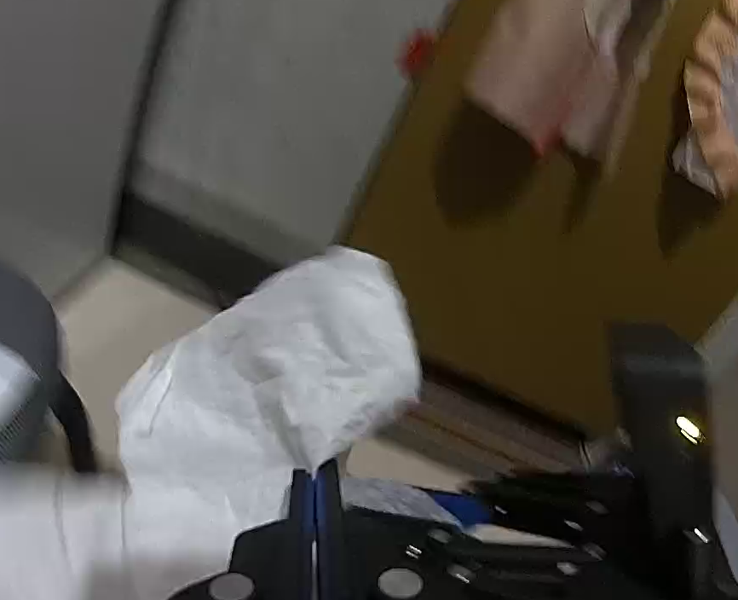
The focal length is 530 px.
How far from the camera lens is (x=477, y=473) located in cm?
98.0

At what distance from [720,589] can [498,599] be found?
0.078 meters

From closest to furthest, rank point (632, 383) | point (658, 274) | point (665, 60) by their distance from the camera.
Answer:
point (632, 383), point (665, 60), point (658, 274)

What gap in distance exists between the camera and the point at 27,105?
52.5 cm

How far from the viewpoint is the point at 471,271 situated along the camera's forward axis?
919 millimetres

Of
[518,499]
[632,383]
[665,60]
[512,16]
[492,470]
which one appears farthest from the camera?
[492,470]

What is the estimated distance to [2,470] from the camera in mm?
181

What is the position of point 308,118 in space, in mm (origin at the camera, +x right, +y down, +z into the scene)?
(-100, -320, 883)

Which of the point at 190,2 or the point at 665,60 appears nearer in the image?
the point at 665,60

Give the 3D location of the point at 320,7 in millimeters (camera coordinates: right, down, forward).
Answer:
(-66, -492, 780)

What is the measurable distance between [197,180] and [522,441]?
2.883ft

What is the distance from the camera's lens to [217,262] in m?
1.055

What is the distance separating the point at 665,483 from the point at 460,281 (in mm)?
804

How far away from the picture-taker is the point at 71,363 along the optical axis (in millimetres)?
771

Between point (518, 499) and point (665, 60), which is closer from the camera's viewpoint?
point (518, 499)

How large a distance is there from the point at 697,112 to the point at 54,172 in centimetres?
97.0

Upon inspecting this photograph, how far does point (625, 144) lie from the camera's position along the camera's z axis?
0.757 meters

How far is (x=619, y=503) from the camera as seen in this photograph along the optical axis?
0.201 meters

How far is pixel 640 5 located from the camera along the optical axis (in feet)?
1.943

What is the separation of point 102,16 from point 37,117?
16.9 centimetres

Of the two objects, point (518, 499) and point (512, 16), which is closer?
point (518, 499)

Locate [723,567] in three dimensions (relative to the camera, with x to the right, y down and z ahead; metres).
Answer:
(0.123, 0.083, 0.129)

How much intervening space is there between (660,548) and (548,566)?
42 mm
